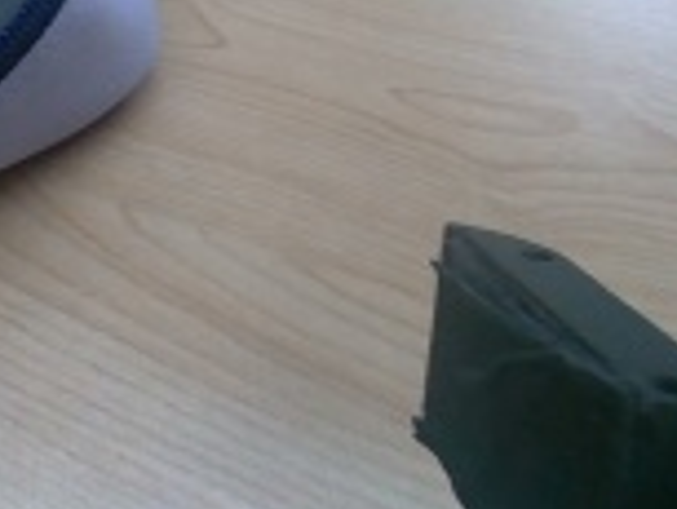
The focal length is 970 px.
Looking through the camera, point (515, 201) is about 19.5 centimeters away.
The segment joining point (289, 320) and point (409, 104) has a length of 5.9 centimeters.
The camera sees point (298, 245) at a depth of 18.4 centimeters.
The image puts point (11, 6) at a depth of 20.0 centimeters.
